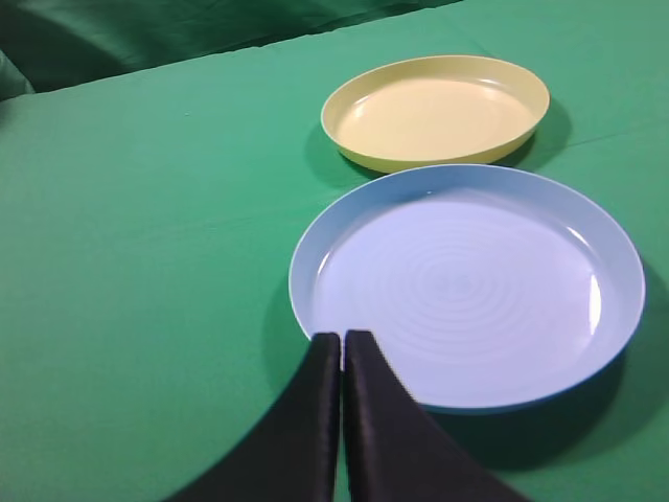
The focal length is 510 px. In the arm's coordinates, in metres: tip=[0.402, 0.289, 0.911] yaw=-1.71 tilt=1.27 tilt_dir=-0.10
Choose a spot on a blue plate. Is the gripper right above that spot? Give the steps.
Blue plate: at (470, 283)
Spot straight below the gripper: below the image
Offset right in the image ≈ 0.066 m
Offset up in the image ≈ 0.158 m
Image right, in the arm's axes = (cos(yaw), sin(yaw)) = (cos(-1.71), sin(-1.71)) = (-0.139, -0.990)
Image up, in the arm's axes = (-sin(yaw), cos(yaw)) = (0.990, -0.139)
Move = offset right × image right + offset up × image up = 0.066 × (-0.139, -0.990) + 0.158 × (0.990, -0.139) = (0.147, -0.087) m
New position = tip + move = (0.402, 0.289) + (0.147, -0.087) = (0.549, 0.202) m
Distance to move = √(0.147² + (-0.087)²) = 0.171 m
Lined up (within 0.02 m)? 0.171 ≥ 0.02, so no
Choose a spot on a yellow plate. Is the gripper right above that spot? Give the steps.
Yellow plate: at (435, 110)
Spot straight below the gripper: below the image
Offset right in the image ≈ 0.077 m
Offset up in the image ≈ 0.394 m
Image right, in the arm's axes = (cos(yaw), sin(yaw)) = (cos(-1.71), sin(-1.71)) = (-0.139, -0.990)
Image up, in the arm's axes = (-sin(yaw), cos(yaw)) = (0.990, -0.139)
Move = offset right × image right + offset up × image up = 0.077 × (-0.139, -0.990) + 0.394 × (0.990, -0.139) = (0.379, -0.131) m
New position = tip + move = (0.402, 0.289) + (0.379, -0.131) = (0.781, 0.158) m
Distance to move = √(0.379² + (-0.131)²) = 0.401 m
Lined up (within 0.02 m)? 0.401 ≥ 0.02, so no
